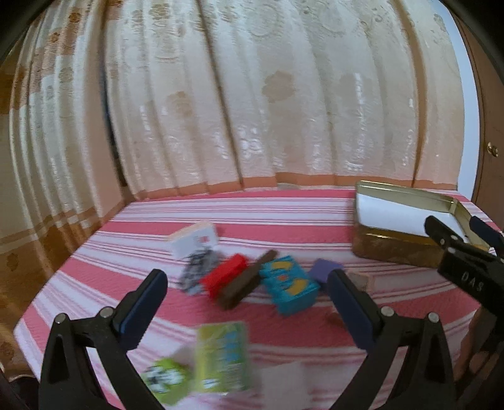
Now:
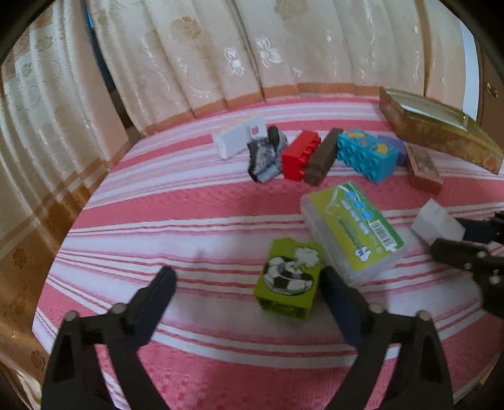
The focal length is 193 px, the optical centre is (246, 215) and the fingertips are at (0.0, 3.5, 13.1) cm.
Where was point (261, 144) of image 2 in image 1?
[196, 261]
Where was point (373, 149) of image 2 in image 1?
[284, 289]
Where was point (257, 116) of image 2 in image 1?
[207, 227]
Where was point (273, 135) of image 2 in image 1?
[206, 257]
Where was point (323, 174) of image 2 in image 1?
[235, 302]
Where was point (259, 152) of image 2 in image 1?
[192, 269]
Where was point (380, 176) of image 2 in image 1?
[289, 312]
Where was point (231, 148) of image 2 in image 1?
[182, 252]
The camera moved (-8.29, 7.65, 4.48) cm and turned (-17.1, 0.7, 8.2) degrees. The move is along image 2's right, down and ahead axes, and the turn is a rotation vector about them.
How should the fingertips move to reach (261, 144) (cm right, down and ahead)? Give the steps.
In image 1: (196, 261)
Lens distortion: too large to triangulate
Depth by eye: about 20.5 cm
Right of the camera: about 1.7 cm
Down from the camera: about -8.0 cm
Offset = (right, down, depth) - fingertips = (1.7, -8.0, 20.5) - (0.0, 3.5, 13.1) = (1.7, -11.5, 7.4) cm
Would the fingertips close on that exact spot? no
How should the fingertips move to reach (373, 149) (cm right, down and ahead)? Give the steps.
In image 1: (284, 289)
Lens distortion: too large to triangulate
Depth by eye: about 15.4 cm
Right of the camera: about 12.6 cm
Down from the camera: about -6.6 cm
Offset = (right, down, depth) - fingertips = (12.6, -6.6, 15.4) - (0.0, 3.5, 13.1) = (12.6, -10.1, 2.3) cm
Would the fingertips close on that exact spot? no
